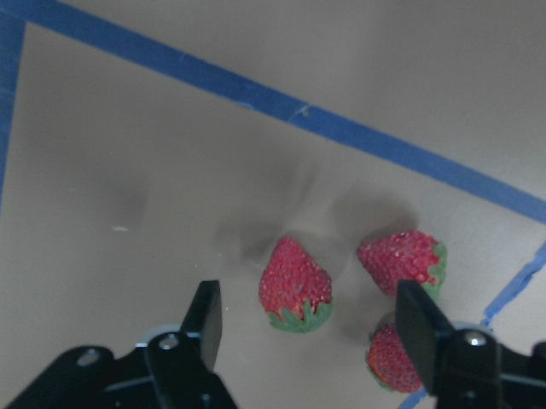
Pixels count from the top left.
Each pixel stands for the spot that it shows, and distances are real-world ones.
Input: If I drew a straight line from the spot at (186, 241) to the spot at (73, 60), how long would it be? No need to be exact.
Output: 3 inches.
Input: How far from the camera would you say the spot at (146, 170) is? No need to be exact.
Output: 6 inches.
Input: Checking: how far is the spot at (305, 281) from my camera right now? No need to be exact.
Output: 6 inches.
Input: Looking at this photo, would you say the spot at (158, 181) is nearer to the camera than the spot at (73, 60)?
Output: No.
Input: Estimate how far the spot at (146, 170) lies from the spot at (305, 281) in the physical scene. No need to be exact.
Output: 3 inches.
